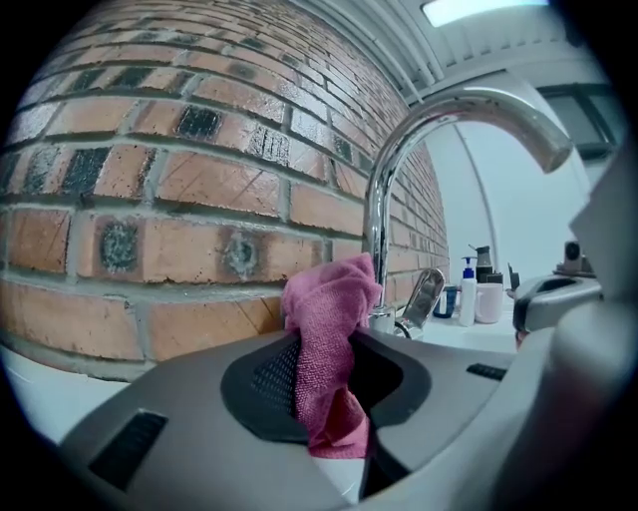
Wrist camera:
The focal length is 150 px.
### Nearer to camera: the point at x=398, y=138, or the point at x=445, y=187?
point at x=398, y=138

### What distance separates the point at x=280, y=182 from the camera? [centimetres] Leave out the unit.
15

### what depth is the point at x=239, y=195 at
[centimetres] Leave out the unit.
12

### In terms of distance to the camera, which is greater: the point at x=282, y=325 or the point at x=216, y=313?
point at x=282, y=325

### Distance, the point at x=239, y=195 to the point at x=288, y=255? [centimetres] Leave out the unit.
7

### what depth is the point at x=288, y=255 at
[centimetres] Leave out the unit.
15

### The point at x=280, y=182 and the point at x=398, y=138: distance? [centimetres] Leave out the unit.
12

